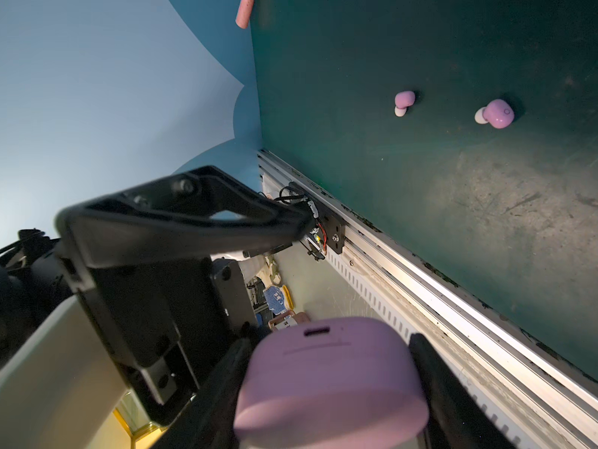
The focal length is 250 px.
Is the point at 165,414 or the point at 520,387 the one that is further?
the point at 520,387

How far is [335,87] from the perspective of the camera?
35.1cm

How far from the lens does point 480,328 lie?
10.26 inches

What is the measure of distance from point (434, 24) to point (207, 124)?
1.844 feet

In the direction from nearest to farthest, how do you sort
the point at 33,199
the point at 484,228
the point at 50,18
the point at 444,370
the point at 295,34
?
1. the point at 444,370
2. the point at 484,228
3. the point at 295,34
4. the point at 50,18
5. the point at 33,199

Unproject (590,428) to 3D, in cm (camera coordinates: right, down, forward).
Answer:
(23.7, 15.5, 19.8)

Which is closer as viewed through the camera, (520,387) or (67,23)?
(520,387)

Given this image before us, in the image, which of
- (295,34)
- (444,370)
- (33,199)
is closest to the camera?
(444,370)

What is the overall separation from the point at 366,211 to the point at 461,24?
232 millimetres

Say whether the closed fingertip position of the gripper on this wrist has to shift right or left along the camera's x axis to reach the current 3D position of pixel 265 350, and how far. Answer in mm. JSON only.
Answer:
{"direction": "left", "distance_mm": 17}

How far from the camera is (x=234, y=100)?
2.097 ft

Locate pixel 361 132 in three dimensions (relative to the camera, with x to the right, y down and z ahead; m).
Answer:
(0.087, -0.119, 0.331)

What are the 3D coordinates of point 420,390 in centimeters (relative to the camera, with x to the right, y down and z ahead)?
(3.4, 4.3, 7.1)

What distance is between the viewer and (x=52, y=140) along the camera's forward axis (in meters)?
0.531

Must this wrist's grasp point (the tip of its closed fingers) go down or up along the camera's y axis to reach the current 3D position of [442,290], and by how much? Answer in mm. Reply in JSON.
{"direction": "down", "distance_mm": 28}

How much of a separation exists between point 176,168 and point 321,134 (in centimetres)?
42.4

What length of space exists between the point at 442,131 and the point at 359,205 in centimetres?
16.9

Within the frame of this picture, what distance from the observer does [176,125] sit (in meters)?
0.614

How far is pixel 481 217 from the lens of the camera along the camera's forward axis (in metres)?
0.222

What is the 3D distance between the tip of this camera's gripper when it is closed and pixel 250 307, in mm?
80

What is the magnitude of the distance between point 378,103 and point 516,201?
6.96 inches

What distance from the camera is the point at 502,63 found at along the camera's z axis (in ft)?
0.567

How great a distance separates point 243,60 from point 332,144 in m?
0.367

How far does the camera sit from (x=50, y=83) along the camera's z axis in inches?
19.34

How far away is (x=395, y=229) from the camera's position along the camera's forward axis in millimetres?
328

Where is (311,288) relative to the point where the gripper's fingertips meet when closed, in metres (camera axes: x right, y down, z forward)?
(0.028, 0.104, 0.552)
